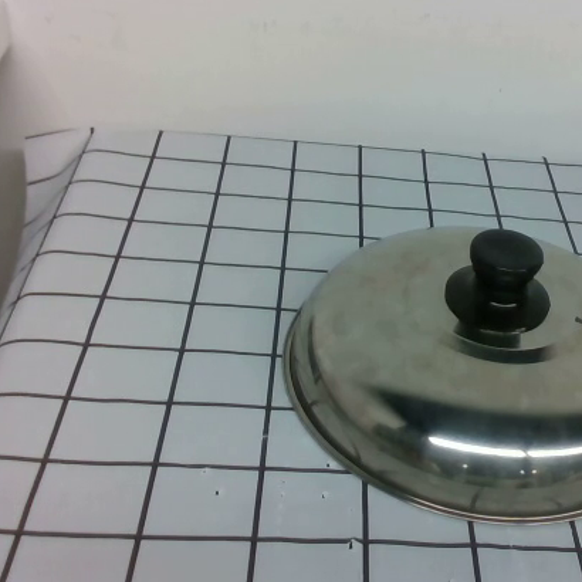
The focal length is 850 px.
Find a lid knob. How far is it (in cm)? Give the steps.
Location: (494, 295)
Endpoints: (497, 229), (497, 331)
Size in the image = 331 − 229 = 102 px
True size ≈ 5.7 cm
Depth = focal length × true size / size in the image = 850 × 5.7 / 102 = 47.5 cm
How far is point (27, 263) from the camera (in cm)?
54.3
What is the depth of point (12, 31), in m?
0.63
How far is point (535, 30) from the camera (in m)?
0.66
